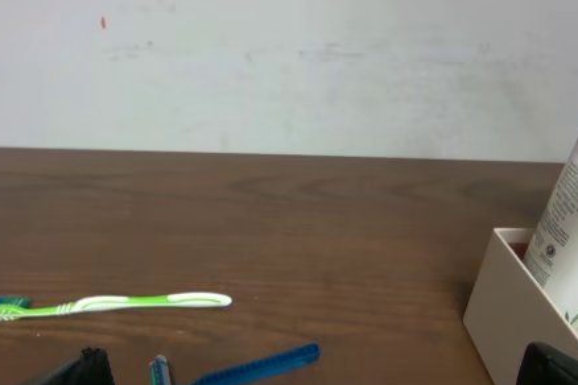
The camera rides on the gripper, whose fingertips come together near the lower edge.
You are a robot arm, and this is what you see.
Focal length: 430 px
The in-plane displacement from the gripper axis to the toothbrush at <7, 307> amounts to 0.232 m left and 0.137 m down.
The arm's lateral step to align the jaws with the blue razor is 0.041 m left.
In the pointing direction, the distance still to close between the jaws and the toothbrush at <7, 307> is 0.193 m.
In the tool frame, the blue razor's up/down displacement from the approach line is 0.152 m down.
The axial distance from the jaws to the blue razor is 0.143 m.
